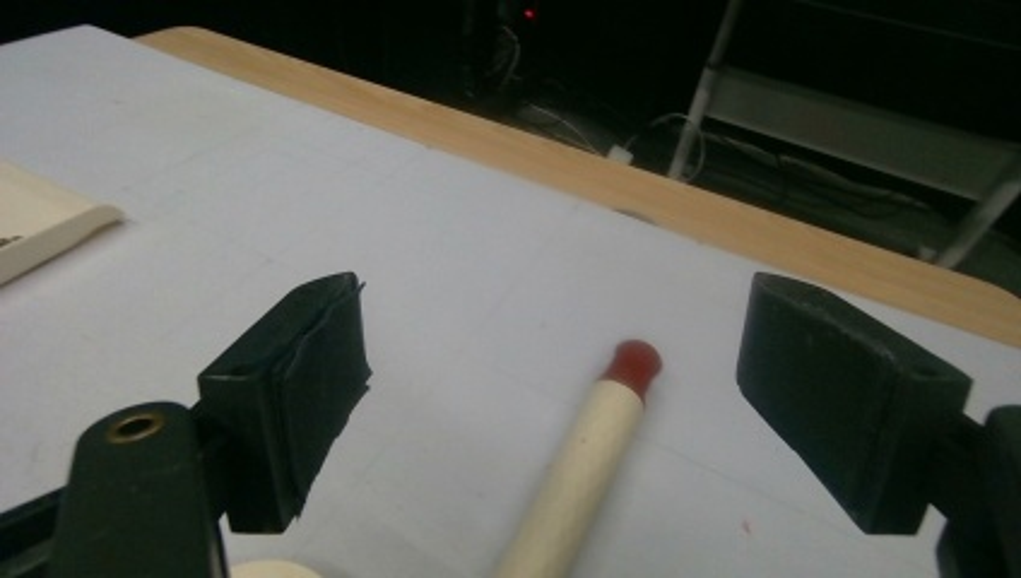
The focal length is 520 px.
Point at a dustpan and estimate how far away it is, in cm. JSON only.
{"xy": [49, 234], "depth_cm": 25.9}
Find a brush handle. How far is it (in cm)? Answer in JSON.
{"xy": [583, 466], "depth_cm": 18.7}
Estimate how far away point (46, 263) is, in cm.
26.5
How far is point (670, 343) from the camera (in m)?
0.260
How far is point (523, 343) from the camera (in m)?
0.253
